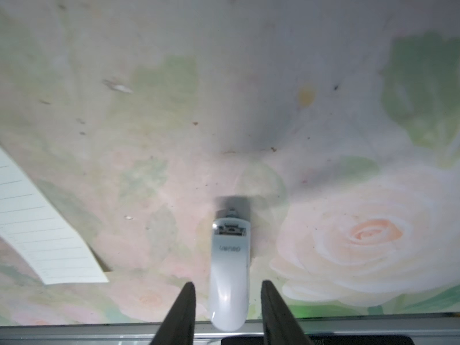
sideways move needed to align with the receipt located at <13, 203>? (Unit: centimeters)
About 14.6 centimeters left, I think.

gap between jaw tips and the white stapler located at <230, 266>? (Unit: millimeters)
roughly 11 millimeters

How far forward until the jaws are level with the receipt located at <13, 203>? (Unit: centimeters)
Looks like 4.9 centimeters.

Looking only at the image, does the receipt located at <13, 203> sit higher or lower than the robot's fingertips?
In the image, the receipt located at <13, 203> appears higher than the robot's fingertips.

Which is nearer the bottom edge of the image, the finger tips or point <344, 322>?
Point <344, 322> is closer to the bottom edge than the finger tips.

